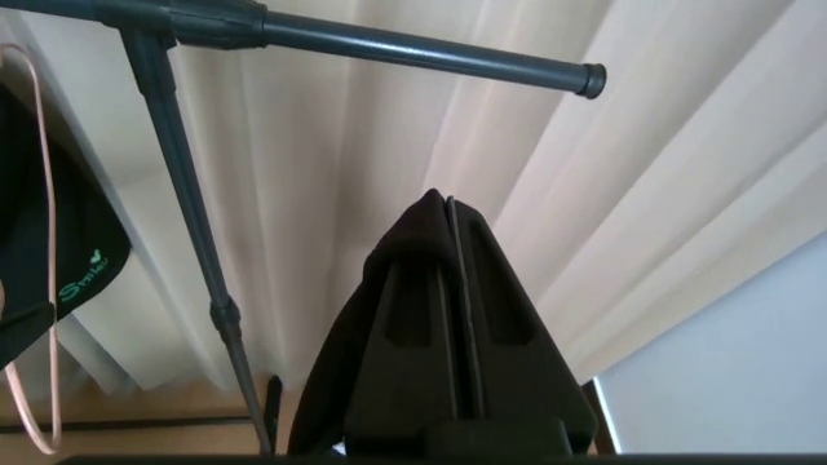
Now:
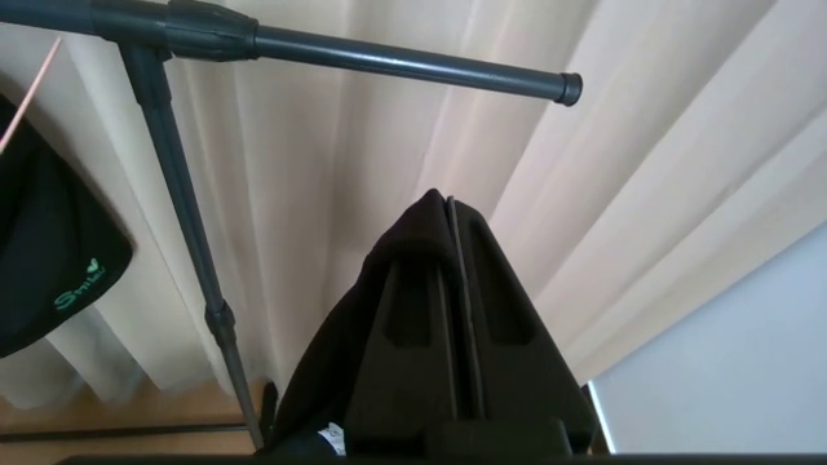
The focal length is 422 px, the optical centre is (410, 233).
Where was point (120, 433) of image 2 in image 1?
[124, 425]
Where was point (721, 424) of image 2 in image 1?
[729, 424]
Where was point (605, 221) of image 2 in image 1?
[615, 218]
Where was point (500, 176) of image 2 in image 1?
[510, 171]
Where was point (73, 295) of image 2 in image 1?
[76, 286]
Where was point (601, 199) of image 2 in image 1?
[612, 195]
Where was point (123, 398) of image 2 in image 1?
[127, 390]
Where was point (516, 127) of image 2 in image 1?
[527, 121]
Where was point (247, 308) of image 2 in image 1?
[251, 302]
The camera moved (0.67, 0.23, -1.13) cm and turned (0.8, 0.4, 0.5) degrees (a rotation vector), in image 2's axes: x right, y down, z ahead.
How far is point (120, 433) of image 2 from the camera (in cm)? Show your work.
Same point in image 1: (124, 425)
Lens distortion: small
Corrected for the turn = (124, 425) rotated by (-0.8, -0.4, -0.5) degrees = (120, 436)
Parallax in y = 436 − 433 = 3 px, too small to triangulate
Estimated depth ≈ 113.1 cm
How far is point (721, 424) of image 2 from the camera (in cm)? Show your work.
Same point in image 1: (729, 424)
Lens distortion: small
Corrected for the turn = (729, 424) rotated by (-0.8, -0.4, -0.5) degrees = (728, 427)
Parallax in x = 728 − 721 = 7 px, too small to triangulate
Estimated depth ≈ 94.4 cm
